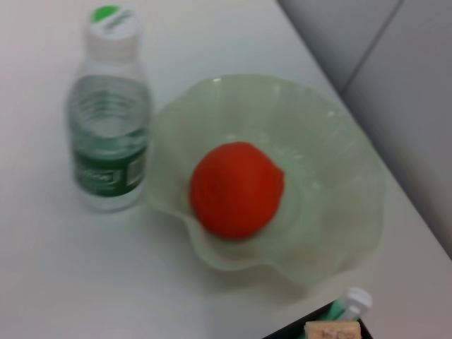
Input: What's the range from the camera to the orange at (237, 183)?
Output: approx. 34 cm
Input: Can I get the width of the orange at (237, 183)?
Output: approx. 8 cm
